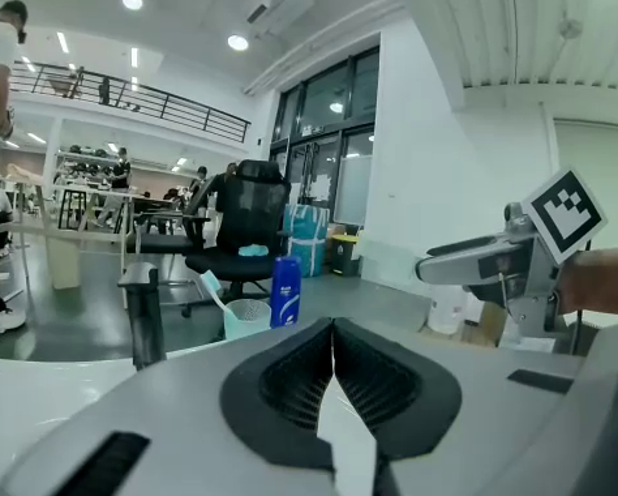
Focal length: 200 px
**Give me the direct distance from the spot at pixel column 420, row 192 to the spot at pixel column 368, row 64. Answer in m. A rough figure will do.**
3.0 m.

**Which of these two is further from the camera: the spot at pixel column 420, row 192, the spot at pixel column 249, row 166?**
The spot at pixel column 420, row 192.

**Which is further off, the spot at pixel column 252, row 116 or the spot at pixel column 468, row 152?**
The spot at pixel column 252, row 116.

